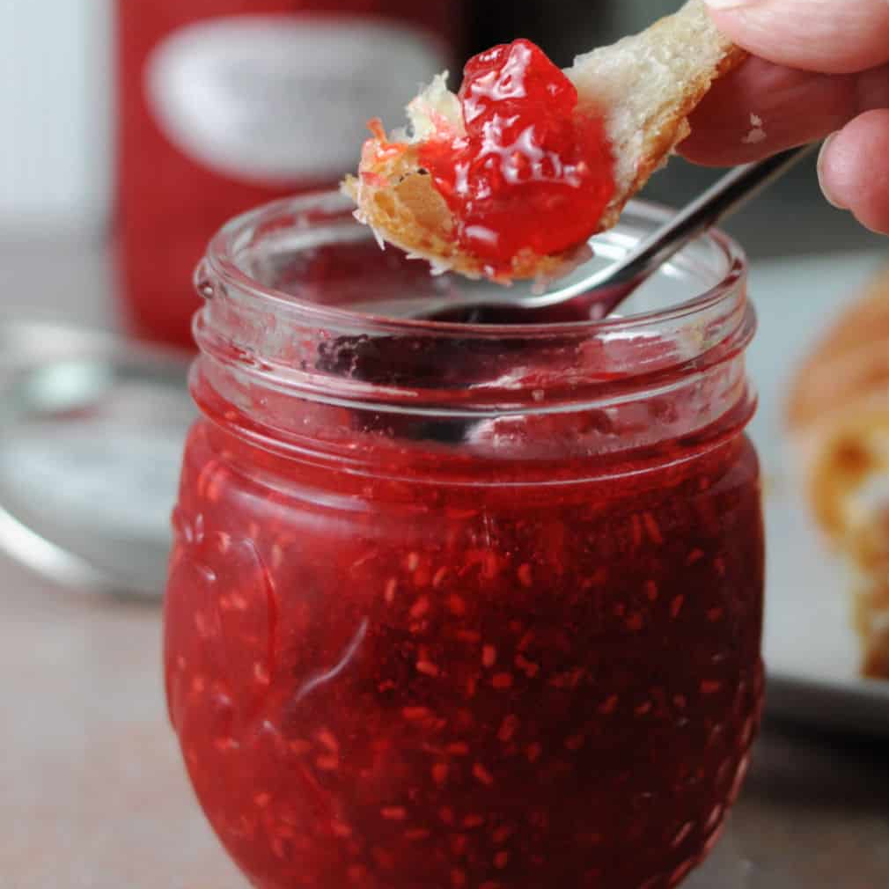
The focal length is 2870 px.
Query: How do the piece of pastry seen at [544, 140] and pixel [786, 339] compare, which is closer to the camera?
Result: the piece of pastry seen at [544, 140]
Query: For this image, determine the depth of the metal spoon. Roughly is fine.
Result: about 0.37 meters
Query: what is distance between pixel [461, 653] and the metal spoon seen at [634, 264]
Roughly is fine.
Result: about 0.06 meters
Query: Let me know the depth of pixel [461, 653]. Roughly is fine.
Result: about 0.35 meters
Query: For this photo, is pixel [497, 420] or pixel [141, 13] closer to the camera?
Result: pixel [497, 420]
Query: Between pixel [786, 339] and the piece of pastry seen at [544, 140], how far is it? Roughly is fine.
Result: about 0.19 meters
